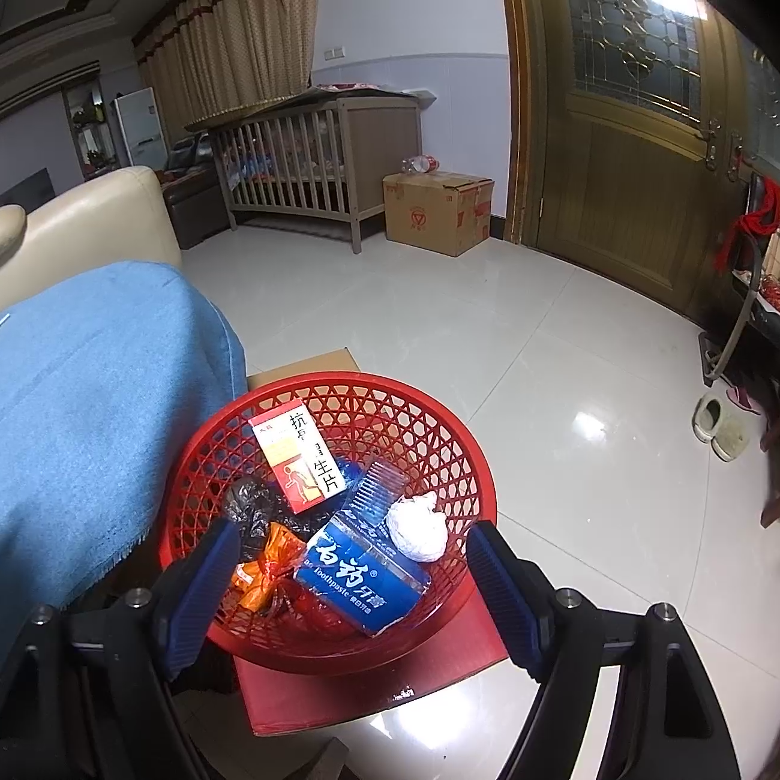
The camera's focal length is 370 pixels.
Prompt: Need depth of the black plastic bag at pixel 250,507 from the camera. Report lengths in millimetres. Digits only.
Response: 292

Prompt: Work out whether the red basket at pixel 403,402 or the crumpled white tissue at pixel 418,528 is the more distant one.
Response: red basket

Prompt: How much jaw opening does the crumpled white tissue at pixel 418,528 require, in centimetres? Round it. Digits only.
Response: 4

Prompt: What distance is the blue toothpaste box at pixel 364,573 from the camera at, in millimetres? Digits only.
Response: 249

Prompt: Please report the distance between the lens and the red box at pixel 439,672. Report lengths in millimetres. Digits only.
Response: 262

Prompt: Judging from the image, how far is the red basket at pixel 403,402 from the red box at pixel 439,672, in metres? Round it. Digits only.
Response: 0.25

